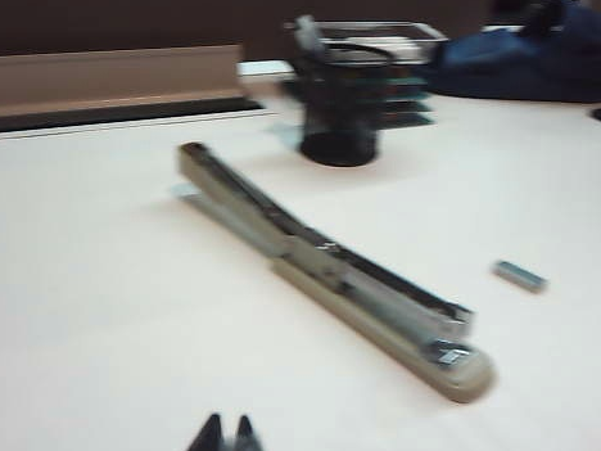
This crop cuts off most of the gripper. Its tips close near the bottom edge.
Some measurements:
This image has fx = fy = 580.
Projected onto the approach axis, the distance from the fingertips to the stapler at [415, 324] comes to 20.6cm.
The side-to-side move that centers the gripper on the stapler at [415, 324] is 8.5cm to the right.
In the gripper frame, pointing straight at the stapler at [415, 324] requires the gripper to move down.
